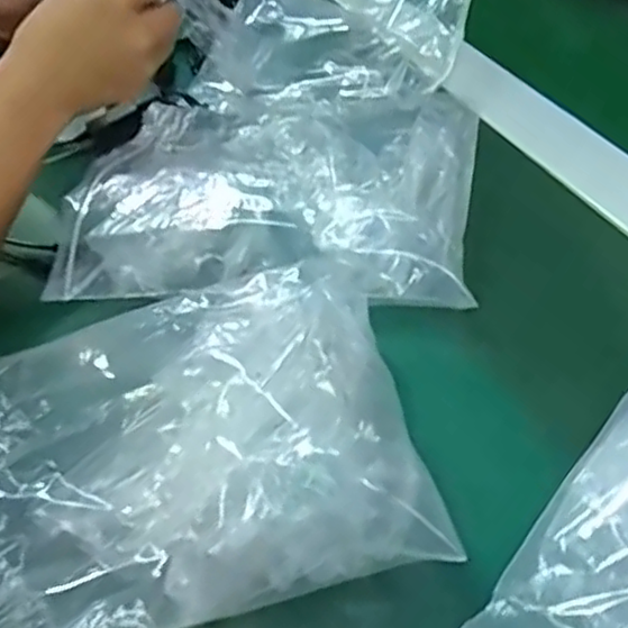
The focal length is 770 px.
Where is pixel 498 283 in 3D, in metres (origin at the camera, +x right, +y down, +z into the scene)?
(0.158, -0.026, 0.648)

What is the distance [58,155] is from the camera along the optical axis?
0.592m

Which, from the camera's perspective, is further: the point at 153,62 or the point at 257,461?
the point at 153,62

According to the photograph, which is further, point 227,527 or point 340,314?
point 340,314

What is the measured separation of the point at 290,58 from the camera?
619 mm

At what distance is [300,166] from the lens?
51.4cm

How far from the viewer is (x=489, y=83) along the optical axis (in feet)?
1.898

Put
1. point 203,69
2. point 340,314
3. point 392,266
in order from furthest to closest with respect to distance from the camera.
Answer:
point 203,69 > point 392,266 > point 340,314

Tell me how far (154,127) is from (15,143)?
11.5cm

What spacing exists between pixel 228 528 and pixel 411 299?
173mm

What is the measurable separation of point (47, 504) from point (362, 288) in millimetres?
183

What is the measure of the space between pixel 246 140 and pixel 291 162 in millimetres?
34

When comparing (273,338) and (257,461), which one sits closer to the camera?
(257,461)

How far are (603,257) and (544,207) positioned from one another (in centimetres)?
8.0

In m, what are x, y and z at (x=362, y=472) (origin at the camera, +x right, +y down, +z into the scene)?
(0.019, 0.061, 0.297)

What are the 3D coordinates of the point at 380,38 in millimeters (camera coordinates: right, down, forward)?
(55, -225, 629)

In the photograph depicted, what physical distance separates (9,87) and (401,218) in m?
0.255

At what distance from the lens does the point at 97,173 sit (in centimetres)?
47.9

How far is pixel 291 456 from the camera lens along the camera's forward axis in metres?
0.303

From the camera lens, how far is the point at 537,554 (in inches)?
11.36

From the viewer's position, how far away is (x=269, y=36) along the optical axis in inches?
23.34

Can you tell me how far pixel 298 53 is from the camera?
621 mm

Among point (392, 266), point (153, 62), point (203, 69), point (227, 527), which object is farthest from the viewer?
point (203, 69)
